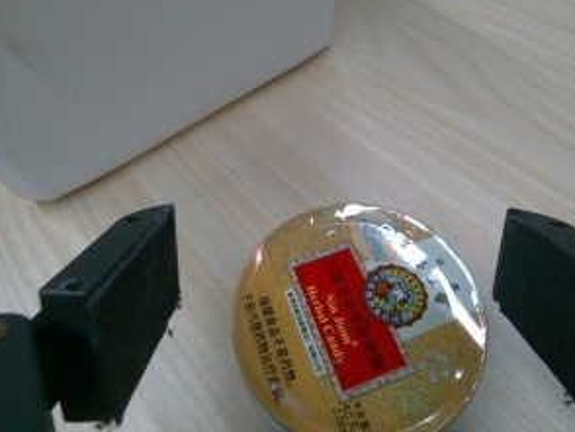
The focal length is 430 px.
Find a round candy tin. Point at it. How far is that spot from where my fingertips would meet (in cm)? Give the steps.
Where the fingertips would meet: pixel (328, 222), depth ≈ 11.2 cm
Round candy tin: pixel (360, 333), depth ≈ 11.3 cm
Ahead = object depth - fingertip depth = 11.3 - 11.2 = 0.1 cm
Right of the fingertips ≈ 0.9 cm
Down from the fingertips ≈ 3.0 cm
Distance = √(ahead² + right² + down²) = √(0.1² + 0.9² + 3.0²) = 3.1 cm
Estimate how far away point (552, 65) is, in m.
0.203
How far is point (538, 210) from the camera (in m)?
0.162
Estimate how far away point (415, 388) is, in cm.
10.5
